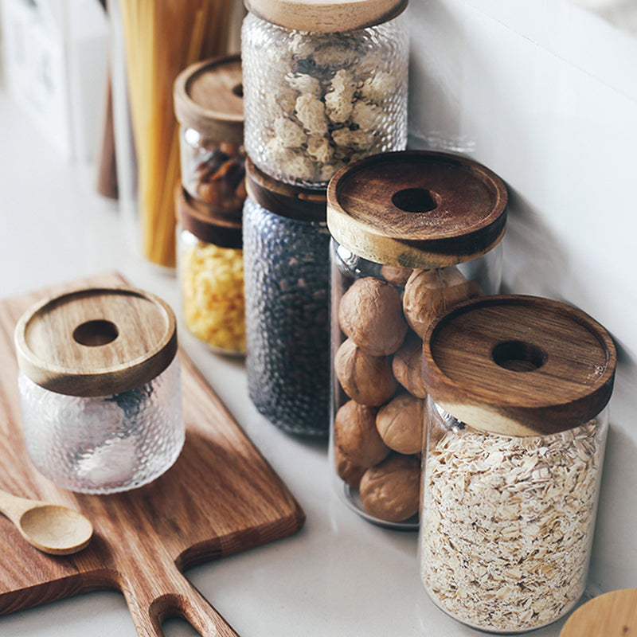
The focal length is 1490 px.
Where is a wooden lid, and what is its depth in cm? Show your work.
Position in the image: (518, 365)
Edges: (423, 357), (614, 373)
Size in pixels = √((614 − 423)² + (373 − 357)²) = 192 px
Real size ≈ 9.5 cm
Distance = focal length × real size ÷ size in pixels = 1490 × 9.5 ÷ 192 = 73.7 cm
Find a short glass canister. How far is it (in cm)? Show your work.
Position in the image: (394, 303)
Edges: (362, 513), (429, 154)
Size in pixels = √((429 − 362)² + (513 − 154)²) = 365 px
Real size ≈ 19.9 cm
Distance = focal length × real size ÷ size in pixels = 1490 × 19.9 ÷ 365 = 81.2 cm
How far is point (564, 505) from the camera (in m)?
0.75
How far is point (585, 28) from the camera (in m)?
0.72
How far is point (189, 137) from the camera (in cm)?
97.8
